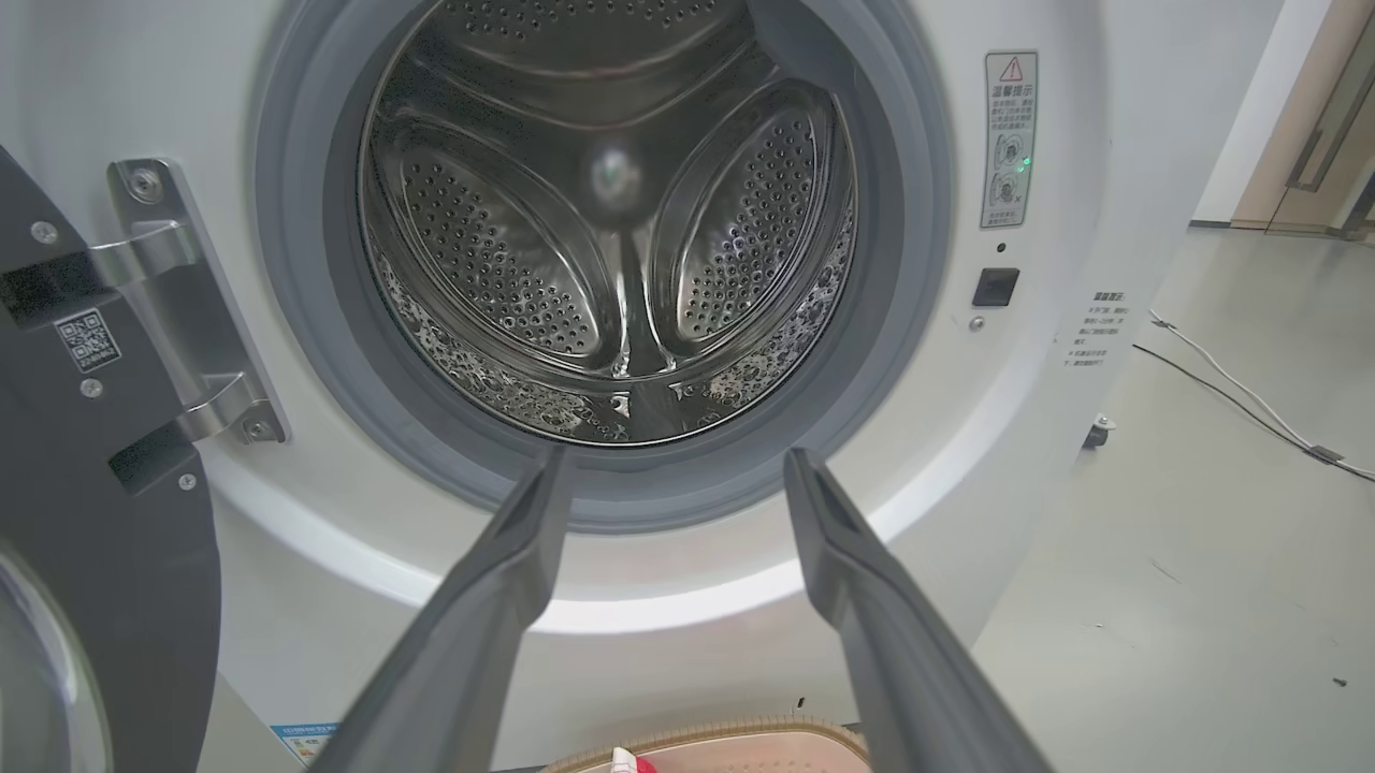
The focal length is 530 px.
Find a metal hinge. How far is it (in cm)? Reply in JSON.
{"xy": [159, 266], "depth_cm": 19.7}
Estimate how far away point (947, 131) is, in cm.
23.2
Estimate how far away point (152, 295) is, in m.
0.202
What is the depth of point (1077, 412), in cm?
31.1
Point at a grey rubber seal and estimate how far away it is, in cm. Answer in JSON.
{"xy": [675, 484], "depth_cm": 33.3}
